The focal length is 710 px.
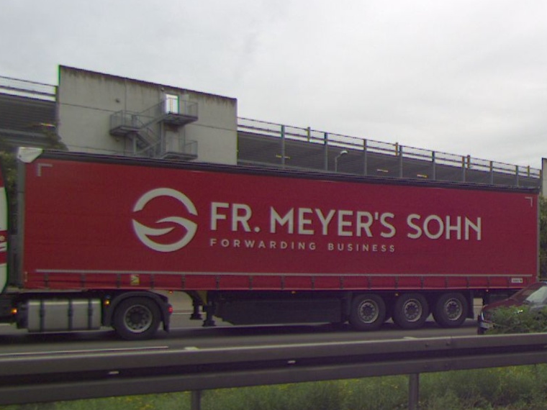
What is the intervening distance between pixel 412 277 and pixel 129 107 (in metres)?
42.5

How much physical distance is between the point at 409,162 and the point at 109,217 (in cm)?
6208

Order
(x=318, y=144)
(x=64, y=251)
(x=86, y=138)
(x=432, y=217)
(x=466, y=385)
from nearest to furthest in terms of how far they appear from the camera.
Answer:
(x=466, y=385) < (x=64, y=251) < (x=432, y=217) < (x=86, y=138) < (x=318, y=144)

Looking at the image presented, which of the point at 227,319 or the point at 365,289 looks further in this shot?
the point at 365,289

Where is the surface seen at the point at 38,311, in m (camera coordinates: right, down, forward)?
(-4.82, 2.18, 16.34)

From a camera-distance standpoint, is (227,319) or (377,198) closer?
(227,319)

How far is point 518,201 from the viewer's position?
795 inches

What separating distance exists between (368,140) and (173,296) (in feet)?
180

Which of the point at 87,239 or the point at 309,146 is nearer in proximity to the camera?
the point at 87,239

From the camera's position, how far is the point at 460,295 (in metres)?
19.8

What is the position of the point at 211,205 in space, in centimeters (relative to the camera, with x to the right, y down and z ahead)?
(-139, 2, 1749)

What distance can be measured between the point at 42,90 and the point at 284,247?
4135 cm

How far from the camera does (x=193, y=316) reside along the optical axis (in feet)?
57.6

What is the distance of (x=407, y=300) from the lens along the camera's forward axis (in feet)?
62.1

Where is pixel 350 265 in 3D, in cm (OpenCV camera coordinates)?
(199, 150, 1842)

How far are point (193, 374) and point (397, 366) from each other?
5.66 feet

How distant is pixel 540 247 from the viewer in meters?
20.3

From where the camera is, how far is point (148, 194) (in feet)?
55.9

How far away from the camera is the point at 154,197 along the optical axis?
1707cm

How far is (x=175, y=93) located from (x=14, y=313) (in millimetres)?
44991

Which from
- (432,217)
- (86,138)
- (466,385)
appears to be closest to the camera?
(466,385)

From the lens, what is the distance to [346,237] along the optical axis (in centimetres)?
1844

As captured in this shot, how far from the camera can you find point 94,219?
16962 millimetres
